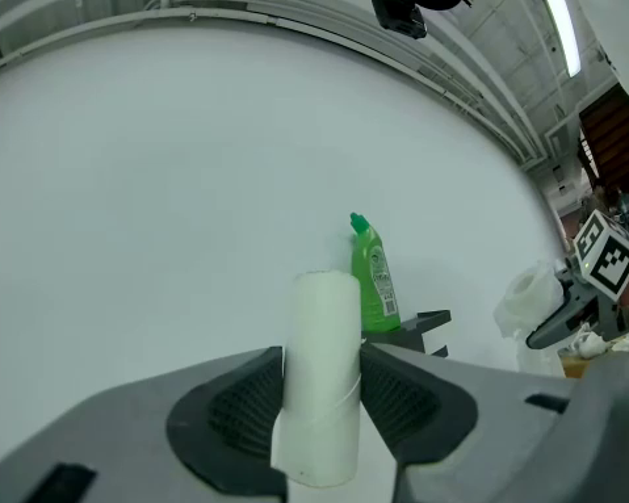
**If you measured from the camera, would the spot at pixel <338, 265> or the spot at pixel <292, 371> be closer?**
the spot at pixel <292, 371>

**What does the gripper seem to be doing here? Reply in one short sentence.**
It seems to be holding or picking up a white roll.

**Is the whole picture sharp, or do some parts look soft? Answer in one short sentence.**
Some parts look soft, including the near gripper fingers.

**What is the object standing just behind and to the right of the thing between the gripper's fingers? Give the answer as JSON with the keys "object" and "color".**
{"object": "bottle", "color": "green"}

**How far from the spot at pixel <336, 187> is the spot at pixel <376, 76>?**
101 cm

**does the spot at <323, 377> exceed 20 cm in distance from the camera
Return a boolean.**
false

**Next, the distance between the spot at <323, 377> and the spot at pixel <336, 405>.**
2 cm

